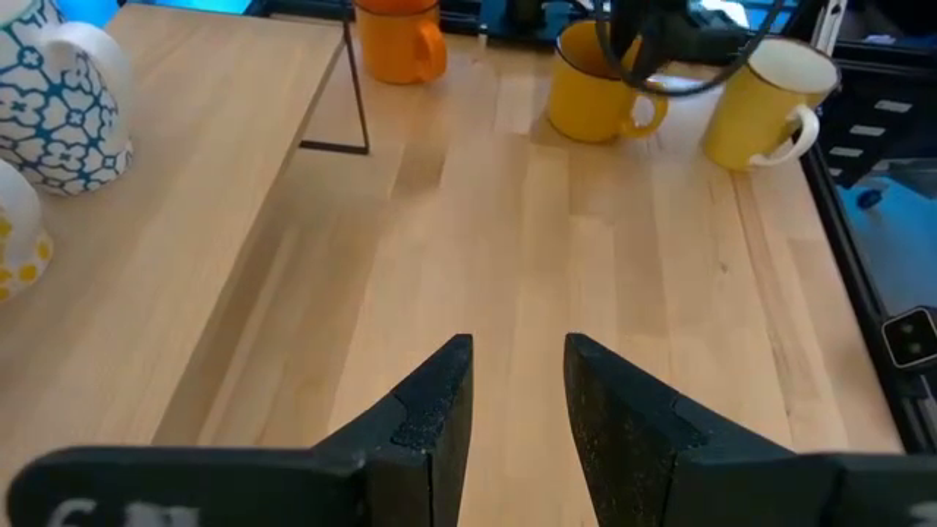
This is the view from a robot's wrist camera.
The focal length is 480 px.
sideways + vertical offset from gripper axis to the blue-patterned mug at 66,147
left: 24.2 cm, up: 3.0 cm
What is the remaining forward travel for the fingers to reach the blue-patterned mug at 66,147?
17.7 cm
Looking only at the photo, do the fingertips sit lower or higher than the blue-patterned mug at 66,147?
lower
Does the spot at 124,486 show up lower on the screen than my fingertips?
yes
